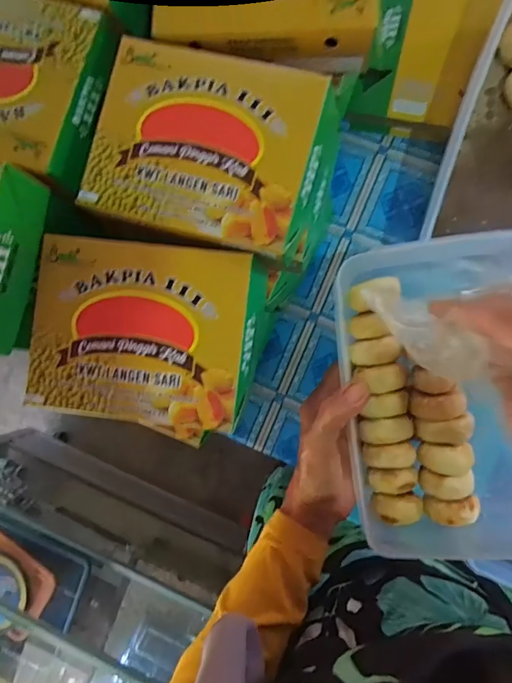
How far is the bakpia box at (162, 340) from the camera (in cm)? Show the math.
Endpoints: (31, 324), (258, 352)
Real span ≈ 17.3 cm
Apparent span = √((258 - 31)² + (352 - 324)²) = 229 px
Focal length ≈ 450 px
Distance = focal length · real span / apparent span = 450 · 17.3 / 229 = 34.0 cm
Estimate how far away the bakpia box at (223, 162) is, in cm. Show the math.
Endpoints: (100, 113), (332, 174)
Real span ≈ 17.9 cm
Apparent span = √((332 - 100)² + (174 - 113)²) = 240 px
Distance = focal length · real span / apparent span = 450 · 17.9 / 240 = 33.6 cm
